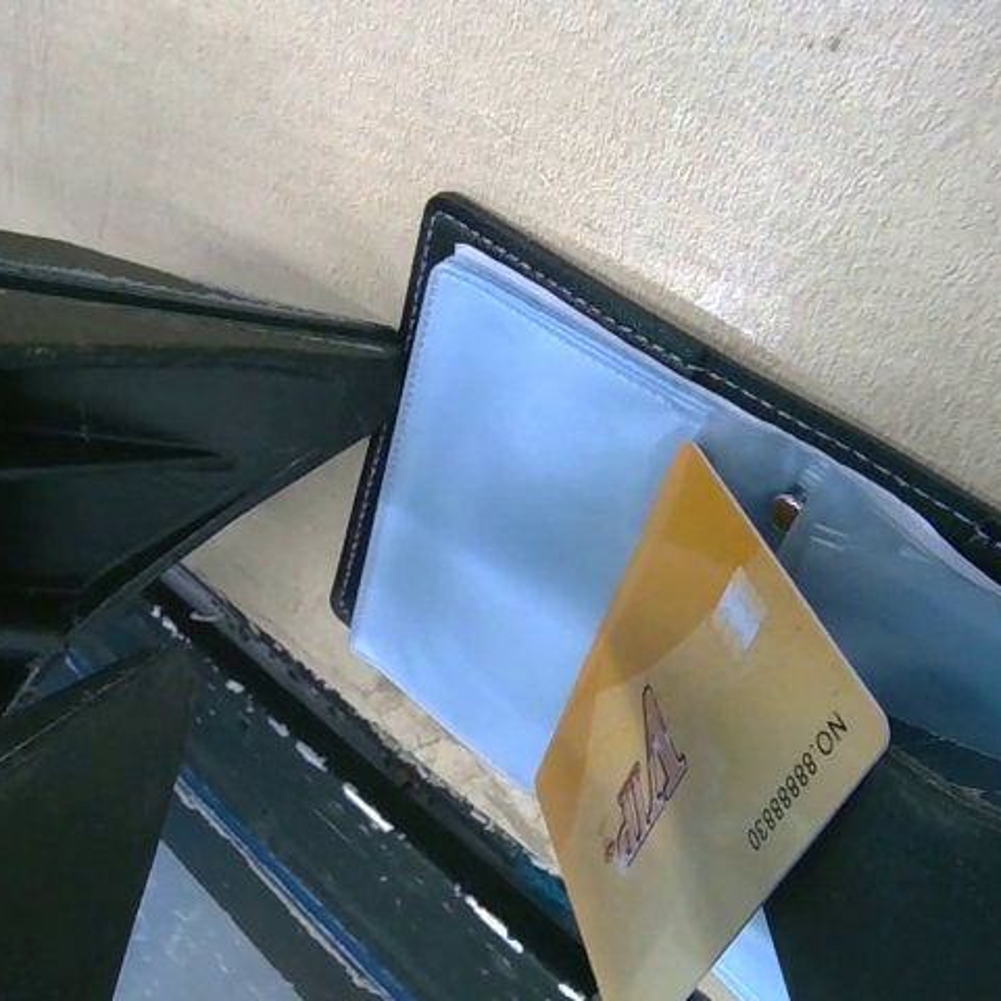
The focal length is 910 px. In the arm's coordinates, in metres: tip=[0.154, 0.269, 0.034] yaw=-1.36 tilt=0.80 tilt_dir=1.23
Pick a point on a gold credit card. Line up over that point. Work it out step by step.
Gold credit card: pixel (705, 772)
Spot straight below the gripper: (548, 607)
Error right in the picture ≈ 0.043 m
Error up in the picture ≈ 0.002 m
Picture right, in the arm's axes = (cos(yaw), sin(yaw)) = (cos(-1.36), sin(-1.36)) = (0.209, -0.978)
Picture up, in the arm's axes = (-sin(yaw), cos(yaw)) = (0.978, 0.209)
Move = error right · picture right + error up · picture up = 0.043 · (0.209, -0.978) + 0.002 · (0.978, 0.209) = (0.011, -0.042) m
Target = tip + move = (0.154, 0.269) + (0.011, -0.042) = (0.165, 0.227) m
Distance to move = √(0.011² + (-0.042)²) = 0.043 m
Lined up before the move (within 0.02 m)? 0.043 ≥ 0.02, so no
